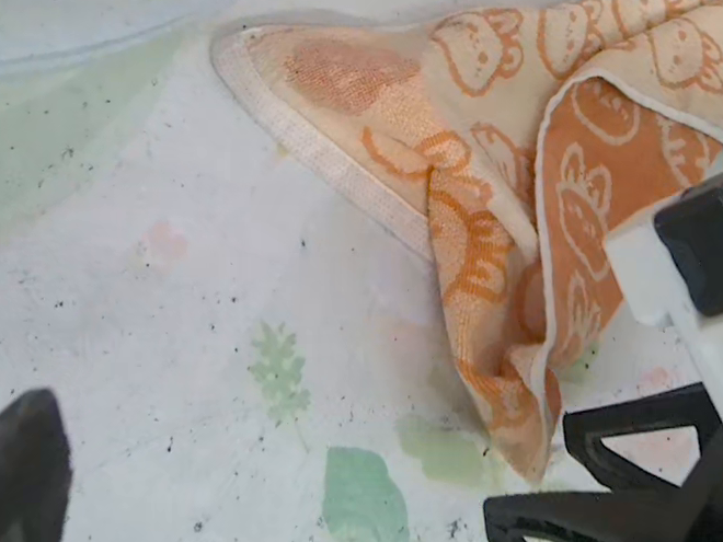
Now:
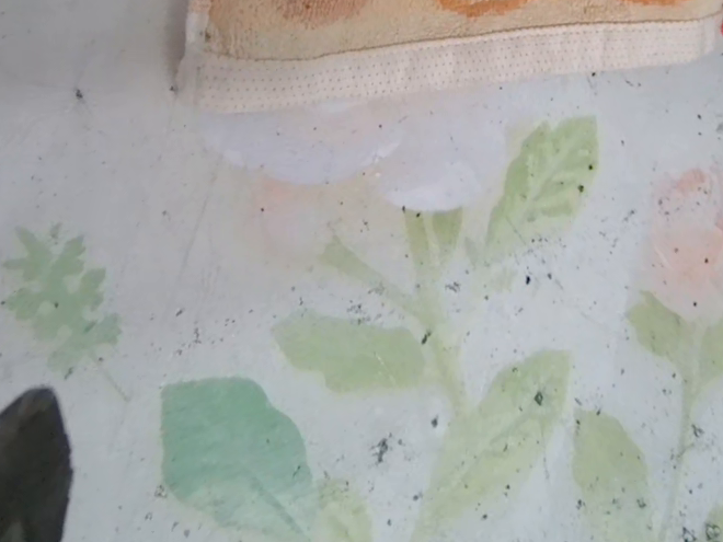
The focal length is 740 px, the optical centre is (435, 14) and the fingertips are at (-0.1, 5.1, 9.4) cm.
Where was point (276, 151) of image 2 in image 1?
[405, 301]
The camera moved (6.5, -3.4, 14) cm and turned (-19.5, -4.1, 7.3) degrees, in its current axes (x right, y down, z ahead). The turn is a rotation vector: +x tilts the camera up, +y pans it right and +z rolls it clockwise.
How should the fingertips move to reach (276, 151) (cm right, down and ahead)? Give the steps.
In image 1: (405, 301)
Lens distortion: small
With the camera's turn undone = (405, 301) rotated by (19.5, 4.1, -7.3) degrees = (477, 35)
Parallax in x = 477 - 276 = 201 px
Pixels from centre = 477 - 435 = 42 px
Depth = (focal length * move right - pixels from centre * move ahead) / parallax = (740 * 6.5 - 42 * 14) / 201 = (4810 - 588) / 201 = 4222 / 201 = 21.0 cm
Right of the camera ≈ -4.5 cm
Down from the camera ≈ 3.7 cm
From the fingertips = (right, down, depth) - fingertips = (-4.5, 3.7, 21.0) - (-0.1, 5.1, 9.4) = (-4.4, -1.4, 11.6) cm
If I closed now, would that point be between the fingertips? no
